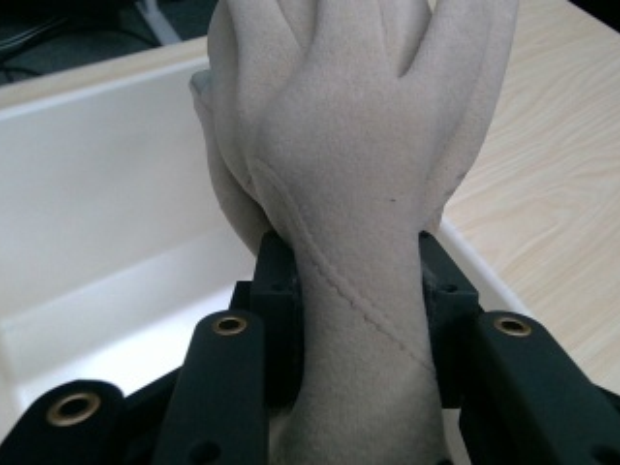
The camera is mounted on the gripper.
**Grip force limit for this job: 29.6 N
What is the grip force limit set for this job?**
29.6 N

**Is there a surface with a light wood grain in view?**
Yes, there is a light wood-grain surface on the right.

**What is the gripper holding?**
A beige glove

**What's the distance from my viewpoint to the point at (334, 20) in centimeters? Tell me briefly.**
9.5 centimetres.

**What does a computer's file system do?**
It organizes how files are stored and found on a drive.

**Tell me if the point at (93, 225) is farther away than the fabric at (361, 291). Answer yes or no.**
yes

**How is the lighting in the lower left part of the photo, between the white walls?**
Very bright, nearly washed out

